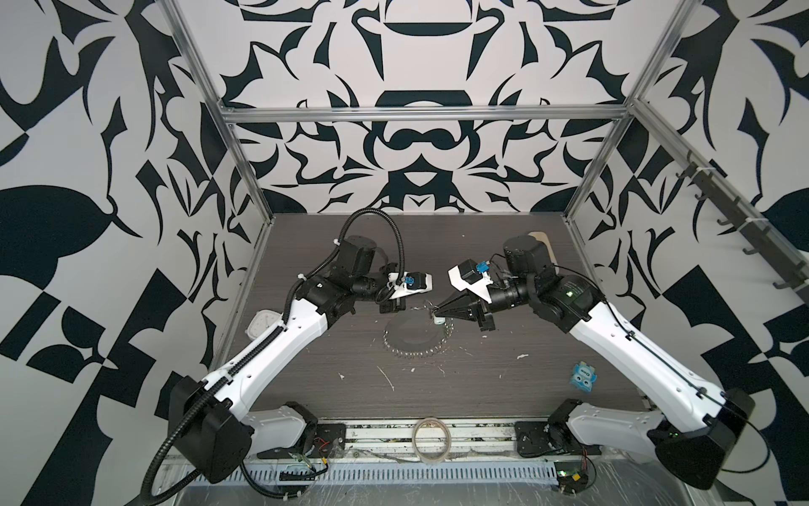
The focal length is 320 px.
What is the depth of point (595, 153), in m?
1.069
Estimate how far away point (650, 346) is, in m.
0.446
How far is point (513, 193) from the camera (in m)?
1.209
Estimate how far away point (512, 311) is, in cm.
58.0
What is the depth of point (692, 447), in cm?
39.8
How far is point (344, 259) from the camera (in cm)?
57.5
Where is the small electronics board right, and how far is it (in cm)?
(567, 473), 73.1 cm
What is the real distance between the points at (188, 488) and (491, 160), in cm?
120.6
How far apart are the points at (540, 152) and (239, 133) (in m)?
0.978
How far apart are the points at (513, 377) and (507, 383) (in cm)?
2.5
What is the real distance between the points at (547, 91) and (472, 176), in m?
0.343
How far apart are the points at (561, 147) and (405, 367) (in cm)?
85.9
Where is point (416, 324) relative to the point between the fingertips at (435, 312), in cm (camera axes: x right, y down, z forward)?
-3.5, 2.8, 2.4
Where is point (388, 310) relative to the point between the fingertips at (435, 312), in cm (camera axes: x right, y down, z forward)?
-9.1, 0.4, 3.7
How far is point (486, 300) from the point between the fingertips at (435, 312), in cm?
10.5
